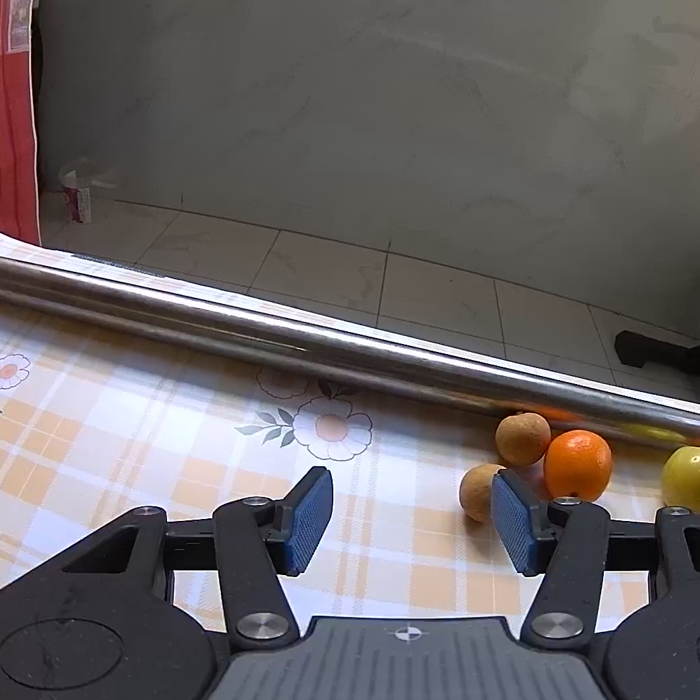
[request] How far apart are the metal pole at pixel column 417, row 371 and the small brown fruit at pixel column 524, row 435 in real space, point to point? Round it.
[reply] 6 cm.
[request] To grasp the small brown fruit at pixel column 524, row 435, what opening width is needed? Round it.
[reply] 3 cm.
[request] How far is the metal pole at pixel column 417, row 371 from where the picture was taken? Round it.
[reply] 26 cm.
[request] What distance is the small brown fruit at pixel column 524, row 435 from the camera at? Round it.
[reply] 24 cm.
